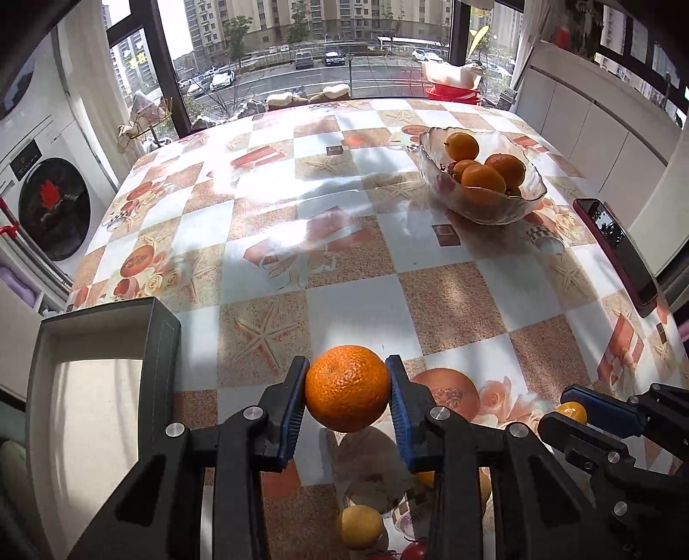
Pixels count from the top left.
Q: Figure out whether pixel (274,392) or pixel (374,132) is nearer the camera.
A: Pixel (274,392), it seems.
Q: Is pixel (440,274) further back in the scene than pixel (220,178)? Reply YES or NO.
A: NO
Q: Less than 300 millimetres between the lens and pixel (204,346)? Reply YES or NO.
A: YES
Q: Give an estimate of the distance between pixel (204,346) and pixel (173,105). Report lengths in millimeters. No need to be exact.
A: Estimated: 1629 millimetres.
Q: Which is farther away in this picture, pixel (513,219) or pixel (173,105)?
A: It would be pixel (173,105).
